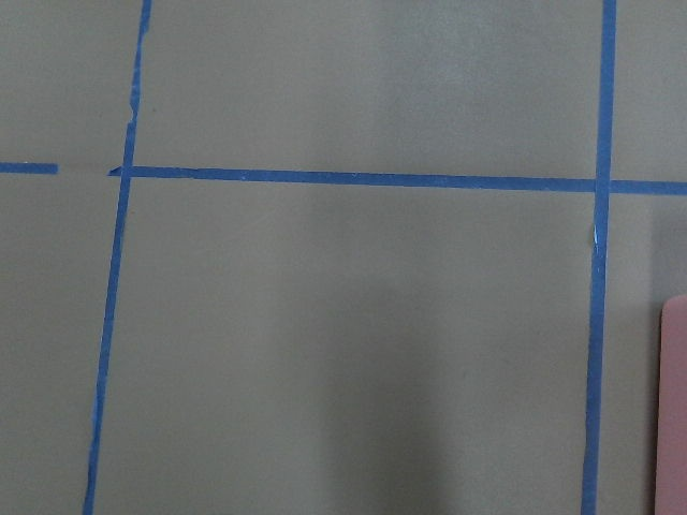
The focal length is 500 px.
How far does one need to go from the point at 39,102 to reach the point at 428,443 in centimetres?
46.6

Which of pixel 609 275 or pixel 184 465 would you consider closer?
pixel 609 275

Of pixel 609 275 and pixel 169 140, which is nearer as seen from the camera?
pixel 609 275

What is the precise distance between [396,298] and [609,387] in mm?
166

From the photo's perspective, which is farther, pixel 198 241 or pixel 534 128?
pixel 198 241

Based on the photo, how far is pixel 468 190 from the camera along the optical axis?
390 mm

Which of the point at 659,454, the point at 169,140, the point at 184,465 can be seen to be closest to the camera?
the point at 659,454

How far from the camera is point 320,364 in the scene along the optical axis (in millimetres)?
398

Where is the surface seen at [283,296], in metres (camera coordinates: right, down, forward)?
(-0.050, 0.034, 0.409)

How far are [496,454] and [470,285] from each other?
0.126 meters

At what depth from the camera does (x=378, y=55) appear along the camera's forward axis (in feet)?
1.357

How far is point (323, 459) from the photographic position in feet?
1.283

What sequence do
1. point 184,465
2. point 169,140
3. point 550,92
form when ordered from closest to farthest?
point 550,92
point 184,465
point 169,140

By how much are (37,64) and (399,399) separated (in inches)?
17.99

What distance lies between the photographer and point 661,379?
1.143 feet

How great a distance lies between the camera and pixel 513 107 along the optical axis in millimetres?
390

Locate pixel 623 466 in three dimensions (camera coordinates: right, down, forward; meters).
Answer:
(0.199, 0.150, 0.353)

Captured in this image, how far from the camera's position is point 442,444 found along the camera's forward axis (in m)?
0.376

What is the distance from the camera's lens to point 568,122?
1.250 feet

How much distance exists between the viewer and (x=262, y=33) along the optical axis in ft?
1.426

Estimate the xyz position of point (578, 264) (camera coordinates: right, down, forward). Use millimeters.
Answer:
(174, 6, 371)

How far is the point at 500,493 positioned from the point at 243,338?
0.231 meters

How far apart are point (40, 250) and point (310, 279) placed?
0.846 ft
